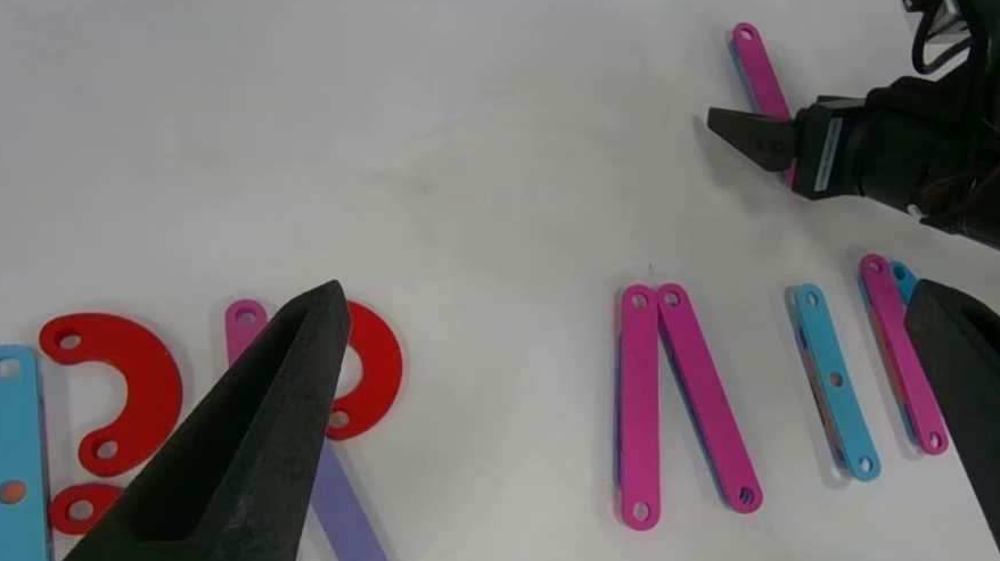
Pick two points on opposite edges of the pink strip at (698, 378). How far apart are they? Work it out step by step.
Physical span ~ 12.8 cm
Edge pixels: (664, 286), (749, 512)
Span in pixels = sqrt((749 - 664)**2 + (512 - 286)**2) = 241 px
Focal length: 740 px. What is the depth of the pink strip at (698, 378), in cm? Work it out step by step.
Distance = focal length * physical span / span in pixels = 740 * 12.8 / 241 = 39.3 cm
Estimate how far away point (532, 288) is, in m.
0.392
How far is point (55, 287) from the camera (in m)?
0.318
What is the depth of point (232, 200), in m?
0.356
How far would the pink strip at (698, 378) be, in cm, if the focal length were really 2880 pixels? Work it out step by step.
Distance = focal length * physical span / span in pixels = 2880 * 12.8 / 241 = 153.0 cm
